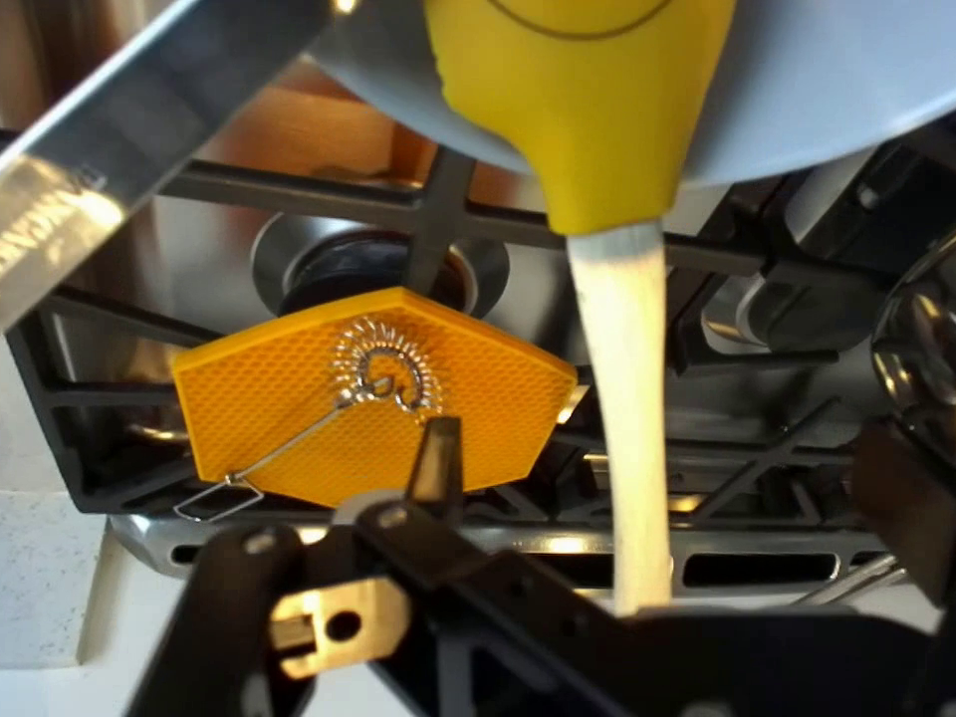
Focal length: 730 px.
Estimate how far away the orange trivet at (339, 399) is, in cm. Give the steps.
Physical span: about 16.7 cm
Endpoints: (183, 417), (575, 373)
Span in pixels = sqrt((575 - 183)^2 + (417 - 373)^2) = 394 px
Depth = focal length * physical span / span in pixels = 730 * 16.7 / 394 = 30.9 cm
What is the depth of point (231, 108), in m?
0.134
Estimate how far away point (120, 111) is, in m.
0.128
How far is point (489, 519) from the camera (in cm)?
45.7
